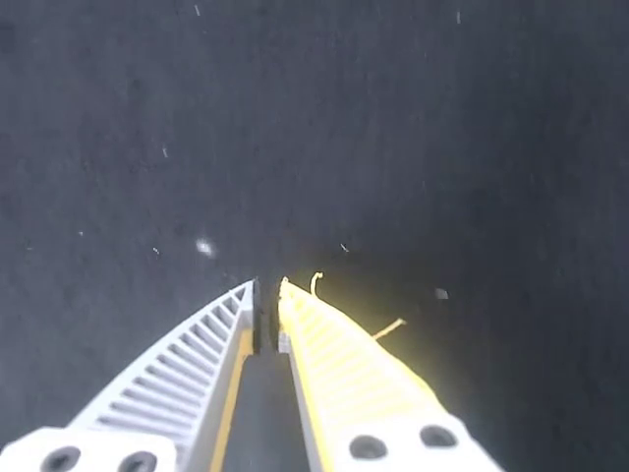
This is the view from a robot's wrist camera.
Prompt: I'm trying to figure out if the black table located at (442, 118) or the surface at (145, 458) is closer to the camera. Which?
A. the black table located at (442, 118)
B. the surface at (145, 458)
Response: B. the surface at (145, 458)

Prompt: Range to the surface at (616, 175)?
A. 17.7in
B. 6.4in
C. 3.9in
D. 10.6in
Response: B. 6.4in

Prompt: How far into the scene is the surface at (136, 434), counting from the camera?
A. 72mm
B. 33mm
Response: A. 72mm

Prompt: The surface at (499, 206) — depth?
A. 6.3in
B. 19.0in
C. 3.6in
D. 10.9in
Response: A. 6.3in

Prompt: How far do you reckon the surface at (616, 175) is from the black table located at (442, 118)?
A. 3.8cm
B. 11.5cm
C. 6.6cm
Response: C. 6.6cm

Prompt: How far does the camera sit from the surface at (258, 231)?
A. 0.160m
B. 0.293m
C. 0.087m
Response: A. 0.160m

